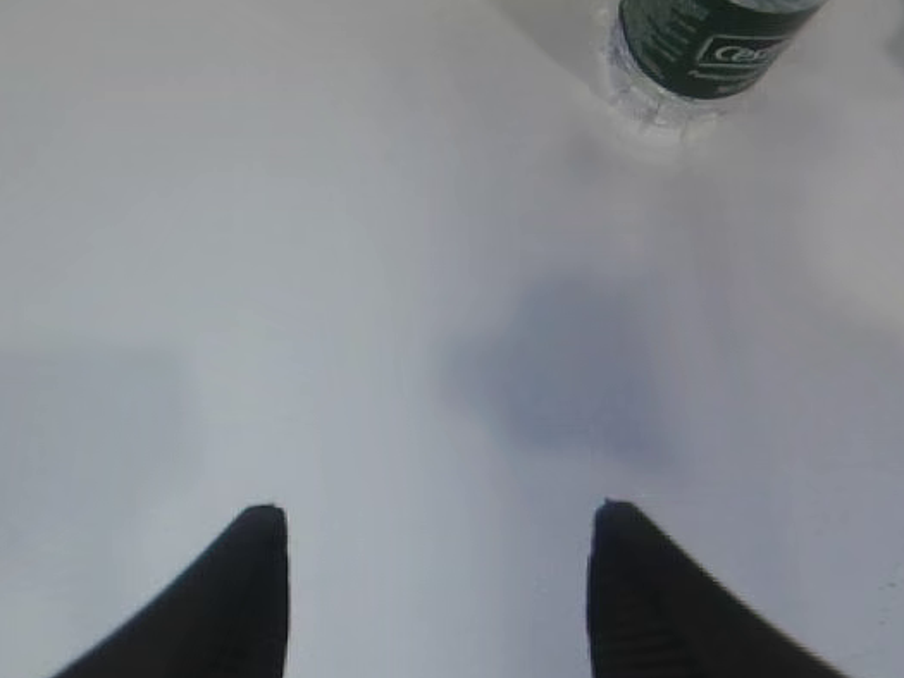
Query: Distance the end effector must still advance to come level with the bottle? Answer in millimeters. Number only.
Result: 191
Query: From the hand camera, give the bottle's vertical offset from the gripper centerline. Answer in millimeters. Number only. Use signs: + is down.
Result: -69
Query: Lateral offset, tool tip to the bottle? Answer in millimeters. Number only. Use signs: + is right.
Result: +86
